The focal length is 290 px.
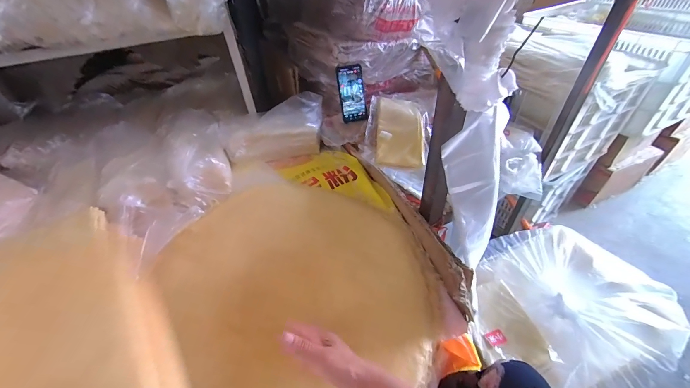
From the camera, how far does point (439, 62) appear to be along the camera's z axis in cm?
36.7

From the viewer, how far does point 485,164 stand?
419 millimetres

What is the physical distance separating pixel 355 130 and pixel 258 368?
627mm

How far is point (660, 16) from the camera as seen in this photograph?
118.4cm

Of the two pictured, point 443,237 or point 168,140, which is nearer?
point 443,237

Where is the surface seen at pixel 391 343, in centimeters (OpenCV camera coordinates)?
(7.9, 25.7, 50.0)

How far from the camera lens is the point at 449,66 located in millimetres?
352

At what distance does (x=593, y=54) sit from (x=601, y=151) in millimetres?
745

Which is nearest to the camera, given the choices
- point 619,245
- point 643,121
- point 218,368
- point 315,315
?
point 218,368

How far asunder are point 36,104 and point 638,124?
7.060 feet

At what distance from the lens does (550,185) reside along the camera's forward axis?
1.056m

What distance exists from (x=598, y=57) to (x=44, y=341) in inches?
36.82

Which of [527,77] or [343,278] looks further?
[527,77]

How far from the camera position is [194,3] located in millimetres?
657

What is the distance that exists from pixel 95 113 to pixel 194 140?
66.8cm

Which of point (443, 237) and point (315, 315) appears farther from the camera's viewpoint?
point (443, 237)

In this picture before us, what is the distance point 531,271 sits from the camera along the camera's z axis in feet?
2.640

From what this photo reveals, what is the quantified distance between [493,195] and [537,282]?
0.478 meters

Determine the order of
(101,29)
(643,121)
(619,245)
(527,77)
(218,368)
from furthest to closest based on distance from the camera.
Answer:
(619,245) > (643,121) > (527,77) > (101,29) > (218,368)

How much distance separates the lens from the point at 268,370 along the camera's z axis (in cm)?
45.4

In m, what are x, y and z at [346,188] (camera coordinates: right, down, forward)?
(0.003, -0.014, 0.774)

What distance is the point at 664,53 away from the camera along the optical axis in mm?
904

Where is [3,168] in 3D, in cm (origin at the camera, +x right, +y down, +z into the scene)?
(-87.5, -6.4, 74.5)
